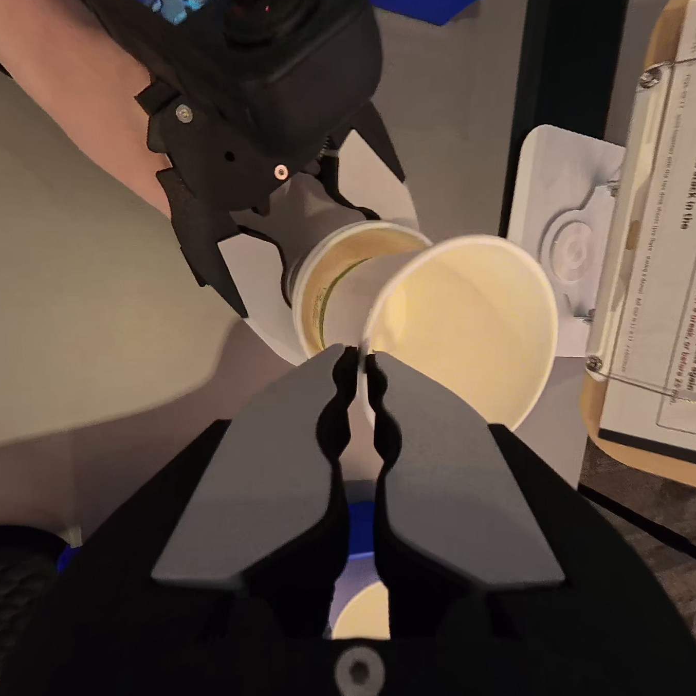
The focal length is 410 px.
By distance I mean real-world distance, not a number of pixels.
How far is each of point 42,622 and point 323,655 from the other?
1.56 inches

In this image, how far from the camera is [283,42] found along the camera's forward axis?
104 millimetres

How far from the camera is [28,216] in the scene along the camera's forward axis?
0.991ft

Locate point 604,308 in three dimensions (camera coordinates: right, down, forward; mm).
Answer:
(189, -27, 301)

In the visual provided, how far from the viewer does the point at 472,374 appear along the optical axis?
0.608 ft

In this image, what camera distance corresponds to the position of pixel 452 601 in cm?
6.1

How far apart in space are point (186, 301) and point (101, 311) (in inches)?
2.37

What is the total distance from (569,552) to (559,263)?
438mm

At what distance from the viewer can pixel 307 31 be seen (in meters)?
0.10

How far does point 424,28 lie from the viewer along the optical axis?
14.57 inches

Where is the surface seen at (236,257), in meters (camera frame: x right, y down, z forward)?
(-0.052, -0.041, 0.202)

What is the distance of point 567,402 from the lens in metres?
0.49

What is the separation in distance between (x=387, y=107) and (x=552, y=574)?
389 millimetres

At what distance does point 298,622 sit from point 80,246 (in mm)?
330

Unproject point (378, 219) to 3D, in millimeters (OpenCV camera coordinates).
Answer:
(16, -62, 210)

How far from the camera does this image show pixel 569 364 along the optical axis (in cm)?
48.5

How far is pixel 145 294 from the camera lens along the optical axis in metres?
0.33

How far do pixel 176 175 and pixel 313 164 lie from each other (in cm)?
6.0
